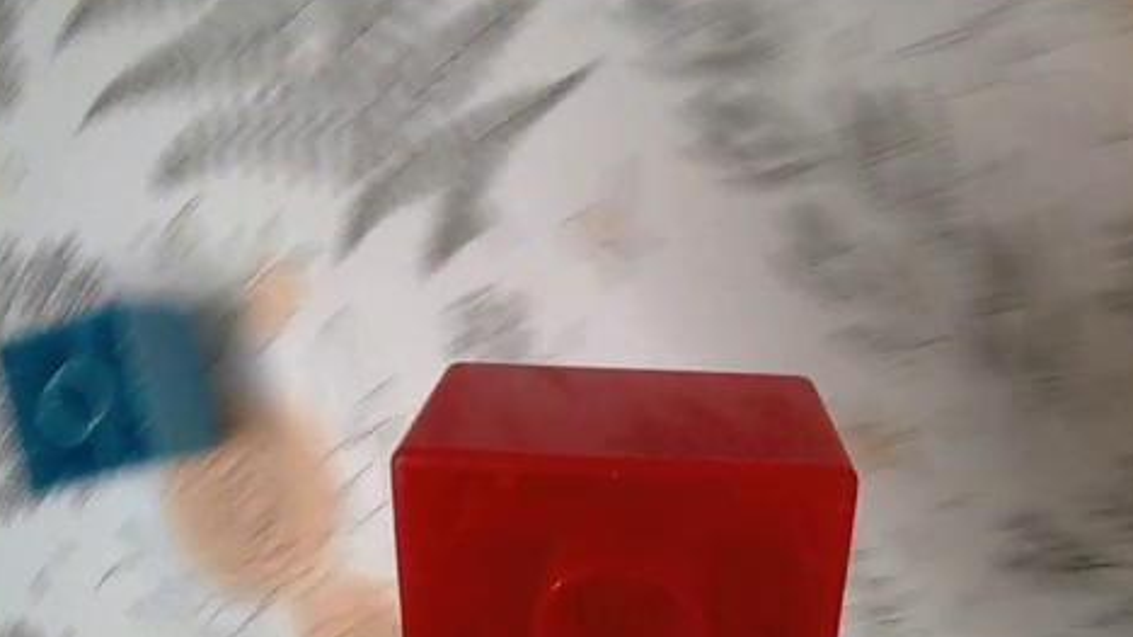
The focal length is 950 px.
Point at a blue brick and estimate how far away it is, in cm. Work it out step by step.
Position in the image: (110, 388)
Edges: (91, 312), (128, 465)
Apparent span = √((128 − 91)² + (465 − 312)²) = 157 px
Real span ≈ 3.0 cm
Depth = focal length × real span / apparent span = 950 × 3.0 / 157 = 18.2 cm
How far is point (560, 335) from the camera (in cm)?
18.1
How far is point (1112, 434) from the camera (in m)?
0.16
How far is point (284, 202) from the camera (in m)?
0.19
